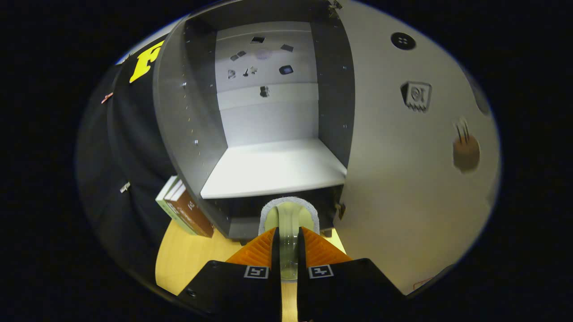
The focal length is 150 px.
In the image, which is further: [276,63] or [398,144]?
[276,63]

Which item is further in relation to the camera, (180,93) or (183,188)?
(183,188)

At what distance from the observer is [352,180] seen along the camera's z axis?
28.9 centimetres

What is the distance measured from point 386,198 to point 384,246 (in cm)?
10.5

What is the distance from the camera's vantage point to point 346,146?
0.336 metres

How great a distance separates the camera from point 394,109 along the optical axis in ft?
0.465

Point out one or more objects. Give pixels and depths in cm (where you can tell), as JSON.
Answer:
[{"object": "dark cabinet", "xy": [188, 133], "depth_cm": 25.6}, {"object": "blurred brown knob", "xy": [466, 153]}, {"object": "wooden tabletop", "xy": [188, 256], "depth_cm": 34.1}]

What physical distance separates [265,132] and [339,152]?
10.90 inches

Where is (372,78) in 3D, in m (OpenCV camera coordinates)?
(0.125, -0.154, 0.158)

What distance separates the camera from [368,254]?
22.4 centimetres

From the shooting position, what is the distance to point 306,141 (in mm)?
519

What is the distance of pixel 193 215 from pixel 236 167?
0.814 ft

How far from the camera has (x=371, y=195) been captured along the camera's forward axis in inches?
8.97

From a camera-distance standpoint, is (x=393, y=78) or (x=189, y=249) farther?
(x=189, y=249)

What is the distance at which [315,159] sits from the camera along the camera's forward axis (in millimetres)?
401

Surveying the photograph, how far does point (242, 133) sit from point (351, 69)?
42.5 centimetres

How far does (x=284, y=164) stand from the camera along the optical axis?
38.4 cm

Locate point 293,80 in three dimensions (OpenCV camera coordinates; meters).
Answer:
(0.011, -0.334, 0.416)
